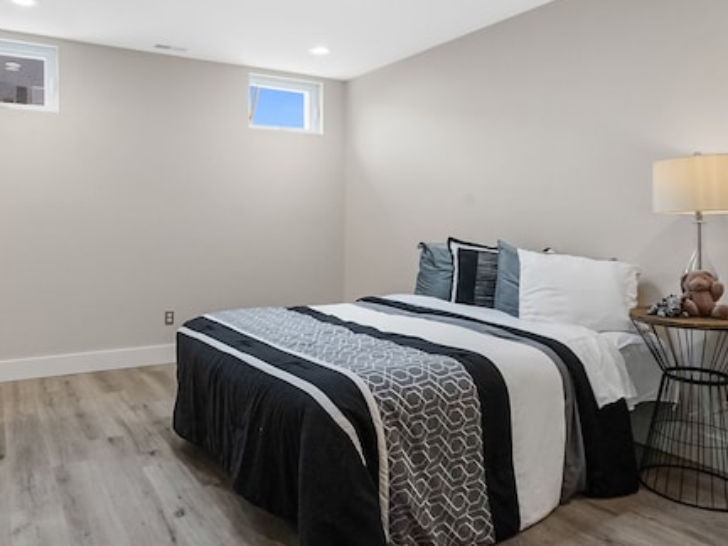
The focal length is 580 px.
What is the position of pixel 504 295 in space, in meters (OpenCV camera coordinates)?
(0.79, 0.13, 3.42)

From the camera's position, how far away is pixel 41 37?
3952 millimetres

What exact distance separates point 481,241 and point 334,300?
1.84 metres

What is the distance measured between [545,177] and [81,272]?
11.0ft

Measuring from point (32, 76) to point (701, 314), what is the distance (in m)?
4.43

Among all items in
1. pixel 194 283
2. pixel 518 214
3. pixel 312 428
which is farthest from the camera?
pixel 194 283

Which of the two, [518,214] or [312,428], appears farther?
[518,214]

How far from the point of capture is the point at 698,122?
3044 mm

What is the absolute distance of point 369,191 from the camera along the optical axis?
524cm

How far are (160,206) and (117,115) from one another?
778mm

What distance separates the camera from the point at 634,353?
297 cm

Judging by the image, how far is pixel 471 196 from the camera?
4283 millimetres

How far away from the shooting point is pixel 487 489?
225cm

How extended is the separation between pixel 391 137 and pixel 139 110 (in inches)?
82.1

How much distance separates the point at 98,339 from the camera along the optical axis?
4343 millimetres

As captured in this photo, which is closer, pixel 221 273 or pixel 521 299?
pixel 521 299

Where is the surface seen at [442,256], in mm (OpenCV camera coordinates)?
(503, -107, 3920)

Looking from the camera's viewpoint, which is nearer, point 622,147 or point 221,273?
point 622,147

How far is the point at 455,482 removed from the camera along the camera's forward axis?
7.12 ft

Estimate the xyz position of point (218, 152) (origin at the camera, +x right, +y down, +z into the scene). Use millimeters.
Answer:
(-1249, -1028, 4831)

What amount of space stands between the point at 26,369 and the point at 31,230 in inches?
40.5

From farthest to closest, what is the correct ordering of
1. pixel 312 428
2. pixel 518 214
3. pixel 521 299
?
pixel 518 214 > pixel 521 299 > pixel 312 428

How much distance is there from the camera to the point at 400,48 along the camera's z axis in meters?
4.48
